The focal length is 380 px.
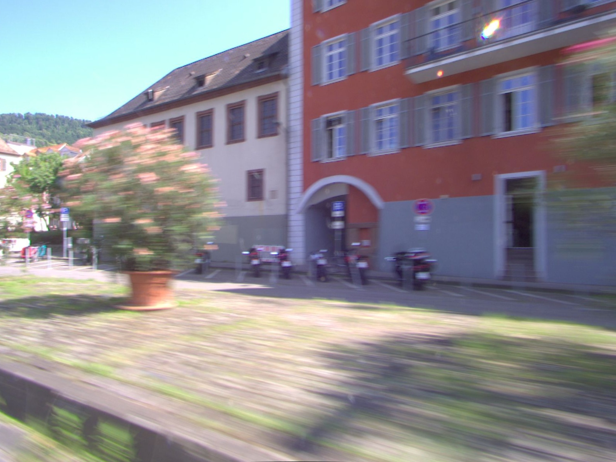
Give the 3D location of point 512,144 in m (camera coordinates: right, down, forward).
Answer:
(7.65, -3.10, 14.46)

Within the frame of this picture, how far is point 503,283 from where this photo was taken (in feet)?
44.5

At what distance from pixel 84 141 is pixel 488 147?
46.4 feet

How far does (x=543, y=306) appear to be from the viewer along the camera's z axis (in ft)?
32.1

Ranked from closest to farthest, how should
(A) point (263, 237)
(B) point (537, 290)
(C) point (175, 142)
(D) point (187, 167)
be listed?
(D) point (187, 167) → (C) point (175, 142) → (B) point (537, 290) → (A) point (263, 237)

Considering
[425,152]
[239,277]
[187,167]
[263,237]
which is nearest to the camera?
[187,167]

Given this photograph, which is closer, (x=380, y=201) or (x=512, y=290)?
(x=512, y=290)

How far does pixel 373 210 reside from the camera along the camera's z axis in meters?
18.0

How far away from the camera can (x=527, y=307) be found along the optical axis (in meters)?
9.59

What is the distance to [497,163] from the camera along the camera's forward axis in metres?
14.7

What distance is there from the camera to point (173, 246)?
6184 mm

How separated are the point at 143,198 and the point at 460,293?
9.95 metres

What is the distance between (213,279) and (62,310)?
9.19 meters

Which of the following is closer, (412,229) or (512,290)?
(512,290)

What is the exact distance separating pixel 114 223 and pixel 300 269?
13.1 metres

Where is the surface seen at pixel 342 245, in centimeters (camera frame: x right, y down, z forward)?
(201, 82, 2221)

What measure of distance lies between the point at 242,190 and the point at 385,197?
344 inches

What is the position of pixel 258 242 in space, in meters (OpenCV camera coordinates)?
(-2.78, 0.63, 21.15)

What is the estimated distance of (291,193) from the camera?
20245 millimetres

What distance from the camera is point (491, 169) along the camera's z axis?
14.8m

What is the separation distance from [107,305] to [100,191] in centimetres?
188

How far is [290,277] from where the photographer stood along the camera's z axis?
1552 centimetres

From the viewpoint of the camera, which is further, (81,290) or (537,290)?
(537,290)
